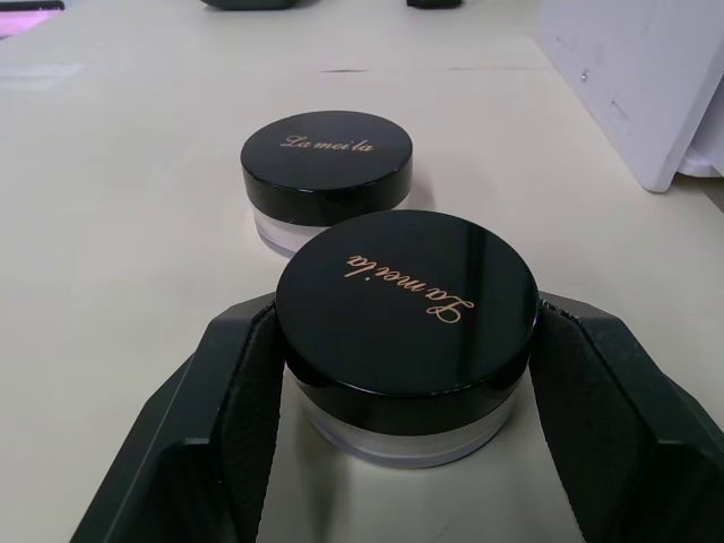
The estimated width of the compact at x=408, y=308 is 46 mm.
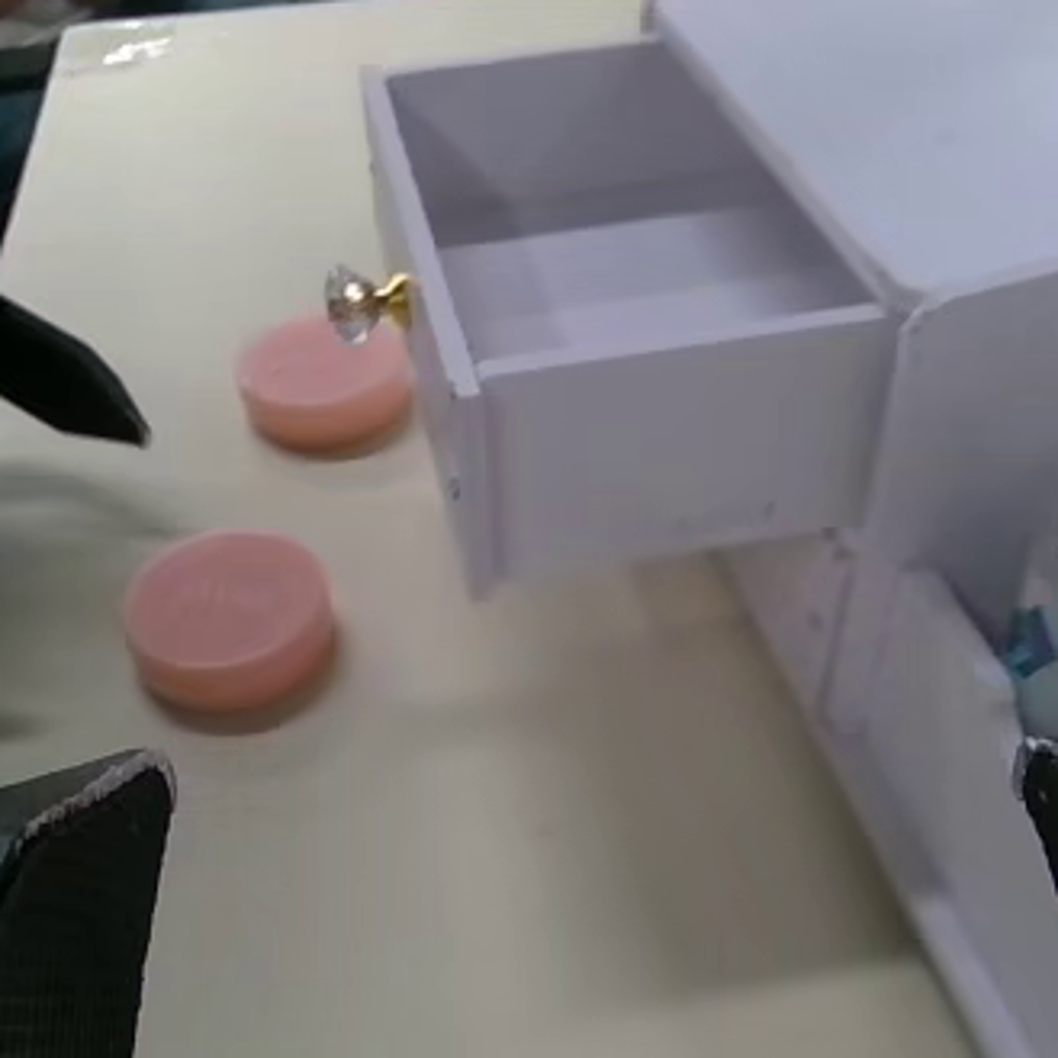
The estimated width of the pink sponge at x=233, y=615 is 55 mm.
